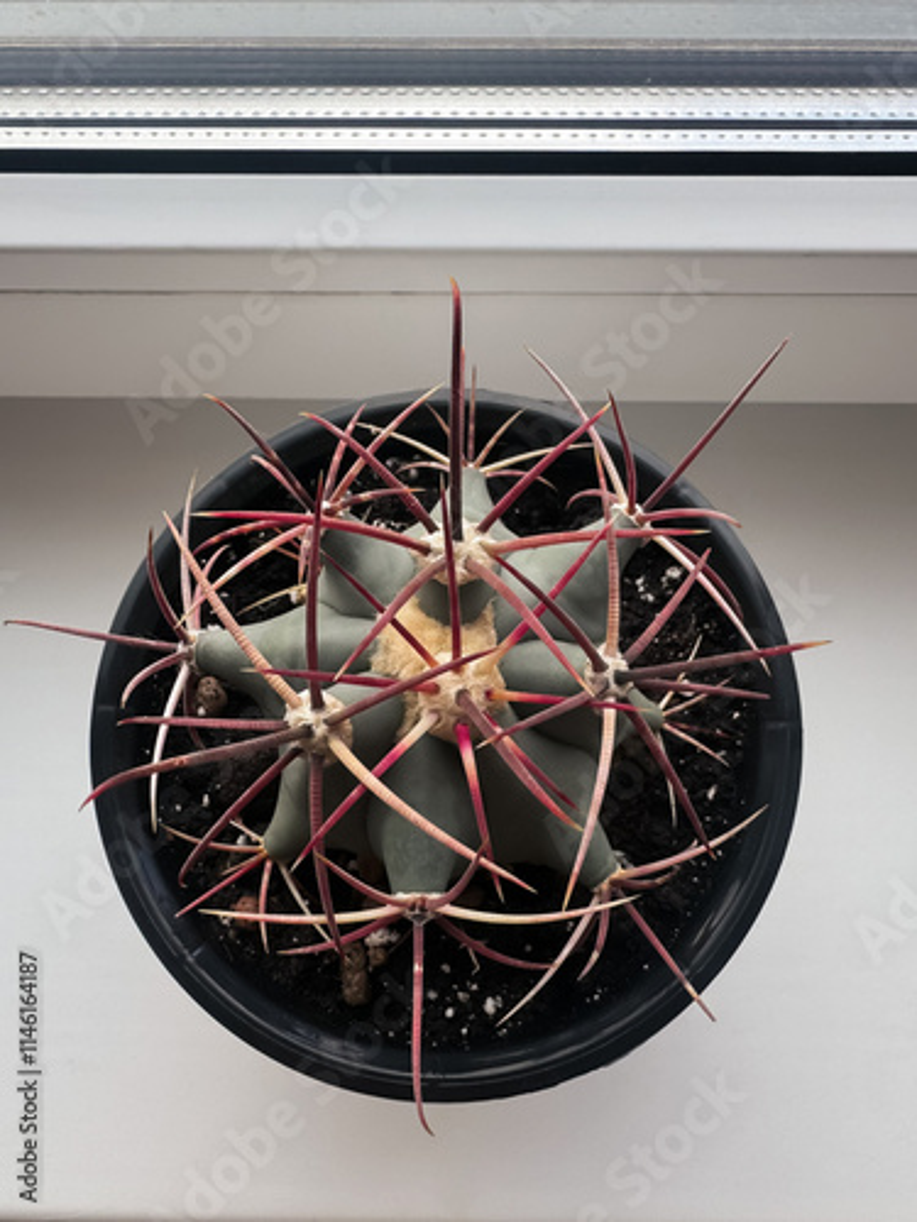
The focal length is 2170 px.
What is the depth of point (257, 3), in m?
0.460
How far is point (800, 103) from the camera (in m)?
0.461
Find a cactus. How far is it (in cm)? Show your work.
Pixel: (436, 690)
Edge pixels: (187, 866), (766, 367)
Apparent size = √((766 - 187)² + (866 - 367)²) = 764 px
Actual size ≈ 13.2 cm
Depth = focal length · actual size / apparent size = 2170 · 13.2 / 764 = 37.5 cm
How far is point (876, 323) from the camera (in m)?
0.477
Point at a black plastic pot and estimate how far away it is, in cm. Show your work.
Pixel: (502, 1054)
Edge pixels: (101, 824), (781, 849)
Apparent size = √((781 - 101)² + (849 - 824)²) = 680 px
Actual size ≈ 13.2 cm
Depth = focal length · actual size / apparent size = 2170 · 13.2 / 680 = 42.1 cm
